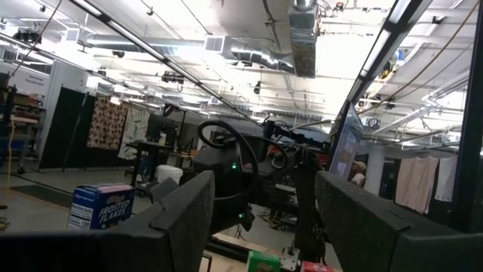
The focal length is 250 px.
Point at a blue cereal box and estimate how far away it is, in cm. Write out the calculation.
Location: (101, 208)
Endpoints: (71, 206), (132, 206)
Apparent span = 132 − 71 = 61 px
Physical span ≈ 8.2 cm
Distance = focal length × physical span ÷ apparent span = 250 × 8.2 ÷ 61 = 33.6 cm
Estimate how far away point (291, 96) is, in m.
5.39
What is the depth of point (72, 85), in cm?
490.1
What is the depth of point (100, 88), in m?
5.36
